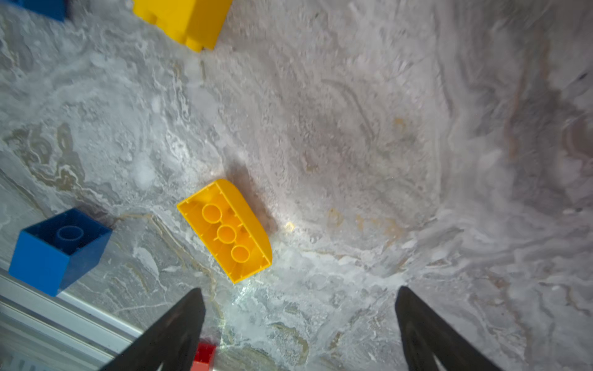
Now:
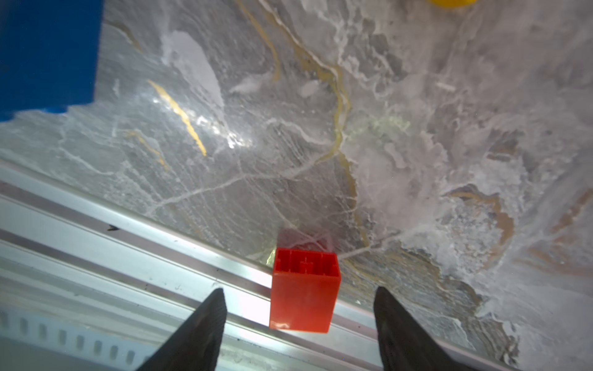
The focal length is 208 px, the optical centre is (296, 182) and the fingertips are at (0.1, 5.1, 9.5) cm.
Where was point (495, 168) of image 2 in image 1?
[290, 316]
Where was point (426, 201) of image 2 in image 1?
[260, 326]
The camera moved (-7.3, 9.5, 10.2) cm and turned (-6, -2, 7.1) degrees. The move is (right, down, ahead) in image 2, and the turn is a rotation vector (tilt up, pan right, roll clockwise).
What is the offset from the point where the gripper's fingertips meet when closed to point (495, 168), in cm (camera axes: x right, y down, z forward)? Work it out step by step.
Same point in image 1: (290, 316)
Lens distortion: small
Without the rotation = (290, 316) rotated by (6, 2, -7.1) degrees = (312, 286)
Parallax in x = 312 − 495 = -183 px
Pixels from centre = 312 − 296 = 16 px
Depth = (focal length × move right − pixels from centre × move ahead) / parallax = (208 × (-7.3) − 16 × 10.2) / (-183) = (-1518.4 − 163.2) / (-183) = -1681.6 / (-183) = 9.2 cm
Right of the camera = (x − centre x) × depth / focal length = (495 − 296) × 9.2 / 208 = 8.8 cm
Down from the camera = (y − centre y) × depth / focal length = (168 − 182) × 9.2 / 208 = -0.6 cm
Offset = (right, down, depth) − fingertips = (8.8, -0.6, 9.2) − (0.1, 5.1, 9.5) = (8.7, -5.7, -0.3) cm
Between the fingers? no
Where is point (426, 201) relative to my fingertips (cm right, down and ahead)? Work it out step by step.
Same point in image 1: (260, 326)
Lens distortion: small
Without the rotation = (260, 326) rotated by (6, 2, -7.1) degrees = (285, 298)
Parallax in x = 285 − 426 = -141 px
Pixels from centre = 285 − 296 = -11 px
Depth = (focal length × move right − pixels from centre × move ahead) / parallax = (208 × (-7.3) − (-11) × 10.2) / (-141) = (-1518.4 − (-112.2)) / (-141) = -1406.2 / (-141) = 10.0 cm
Right of the camera = (x − centre x) × depth / focal length = (426 − 296) × 10.0 / 208 = 6.2 cm
Down from the camera = (y − centre y) × depth / focal length = (201 − 182) × 10.0 / 208 = 0.9 cm
Offset = (right, down, depth) − fingertips = (6.2, 0.9, 10.0) − (0.1, 5.1, 9.5) = (6.1, -4.2, 0.5) cm
Between the fingers? no
